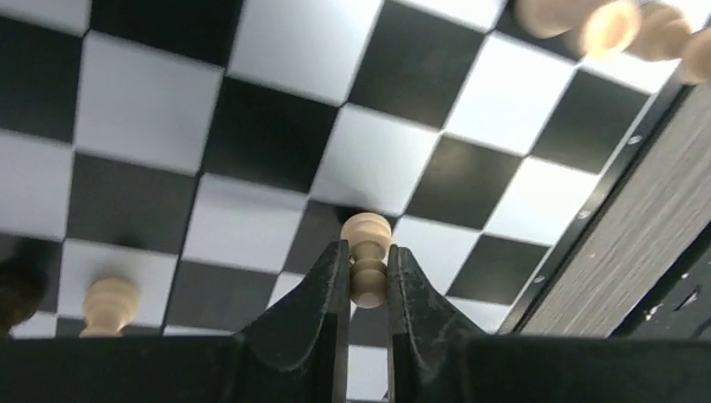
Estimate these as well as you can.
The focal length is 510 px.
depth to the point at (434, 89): 14 cm
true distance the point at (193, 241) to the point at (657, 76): 15 cm
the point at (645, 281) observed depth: 24 cm
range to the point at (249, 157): 15 cm
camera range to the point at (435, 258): 18 cm
